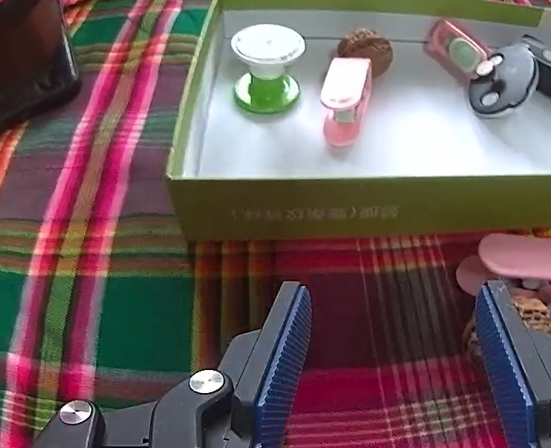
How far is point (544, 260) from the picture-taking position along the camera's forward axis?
5.55 inches

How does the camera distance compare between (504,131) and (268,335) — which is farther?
(504,131)

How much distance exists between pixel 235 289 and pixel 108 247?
0.057 m

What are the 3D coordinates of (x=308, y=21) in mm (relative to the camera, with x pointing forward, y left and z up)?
(248, -15, 117)

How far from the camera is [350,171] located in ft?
0.642

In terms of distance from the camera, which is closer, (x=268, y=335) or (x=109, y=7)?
(x=268, y=335)

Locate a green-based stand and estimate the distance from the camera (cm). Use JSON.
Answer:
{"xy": [266, 69], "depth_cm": 20.2}

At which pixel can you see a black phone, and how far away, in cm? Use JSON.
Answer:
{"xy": [20, 54], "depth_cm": 24.9}

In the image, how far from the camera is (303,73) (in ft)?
0.777

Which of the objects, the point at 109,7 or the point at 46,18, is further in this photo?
the point at 109,7

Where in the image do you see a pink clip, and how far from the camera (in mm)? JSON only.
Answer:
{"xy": [347, 103], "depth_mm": 186}

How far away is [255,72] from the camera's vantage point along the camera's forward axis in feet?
0.673

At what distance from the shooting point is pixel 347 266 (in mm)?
170

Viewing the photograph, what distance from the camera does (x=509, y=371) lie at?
76 millimetres

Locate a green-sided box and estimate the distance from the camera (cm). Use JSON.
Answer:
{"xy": [429, 200], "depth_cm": 15.5}

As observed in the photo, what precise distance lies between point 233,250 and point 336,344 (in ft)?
0.173

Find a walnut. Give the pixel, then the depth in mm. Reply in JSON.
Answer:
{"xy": [365, 47], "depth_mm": 217}

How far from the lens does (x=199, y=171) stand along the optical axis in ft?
0.645

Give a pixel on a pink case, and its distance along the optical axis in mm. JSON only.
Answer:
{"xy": [451, 47], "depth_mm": 226}

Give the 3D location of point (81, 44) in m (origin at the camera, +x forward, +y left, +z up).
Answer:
(0.268, 0.135, 0.111)

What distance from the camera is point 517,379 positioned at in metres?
0.071

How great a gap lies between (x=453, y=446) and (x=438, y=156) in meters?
0.129

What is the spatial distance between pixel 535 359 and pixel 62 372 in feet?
0.497
